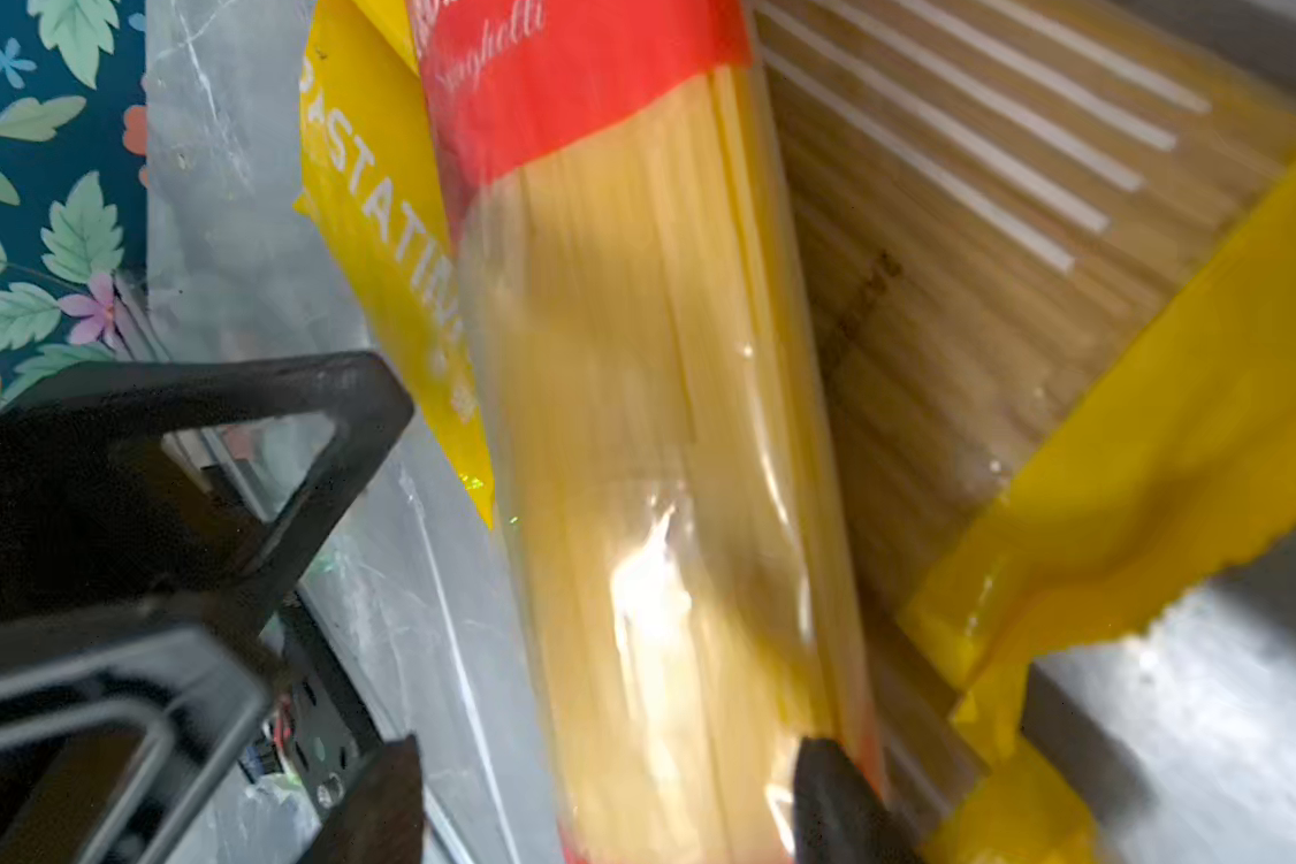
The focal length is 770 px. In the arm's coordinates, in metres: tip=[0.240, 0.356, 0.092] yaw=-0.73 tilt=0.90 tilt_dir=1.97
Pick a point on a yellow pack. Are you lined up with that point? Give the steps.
Yellow pack: at (370, 204)
Where the gripper would land if it went straight down: (593, 777)
Gap right in the image ≈ -0.143 m
Gap up in the image ≈ 0.070 m
Image right, in the arm's axes = (cos(yaw), sin(yaw)) = (cos(-0.73), sin(-0.73)) = (0.745, -0.667)
Image up, in the arm's axes = (-sin(yaw), cos(yaw)) = (0.667, 0.745)
Move = gap right × image right + gap up × image up = -0.143 × (0.745, -0.667) + 0.070 × (0.667, 0.745) = (-0.060, 0.148) m
New position = tip + move = (0.240, 0.356) + (-0.060, 0.148) = (0.180, 0.504) m
Length of the move = √((-0.060)² + 0.148²) = 0.160 m
Lined up (within 0.02 m)? 0.160 ≥ 0.02, so no
